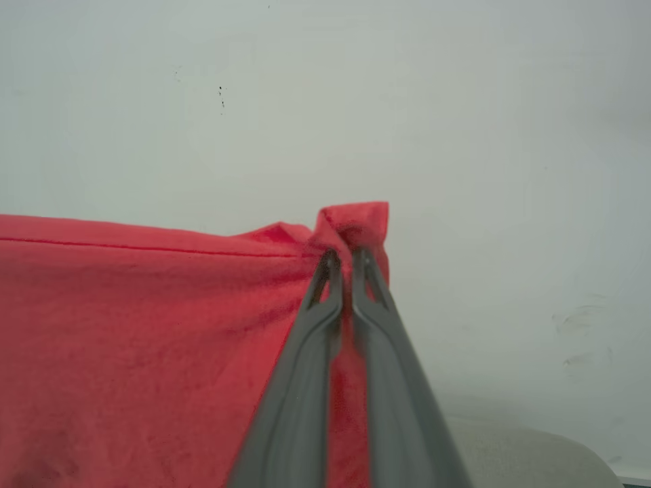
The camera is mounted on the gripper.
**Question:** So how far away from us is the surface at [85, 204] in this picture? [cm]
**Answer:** 77.2

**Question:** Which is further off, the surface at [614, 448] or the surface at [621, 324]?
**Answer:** surface at [614, 448]

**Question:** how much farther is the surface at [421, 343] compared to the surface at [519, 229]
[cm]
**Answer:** 12.6

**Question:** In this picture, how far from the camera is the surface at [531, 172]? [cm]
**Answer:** 51.2

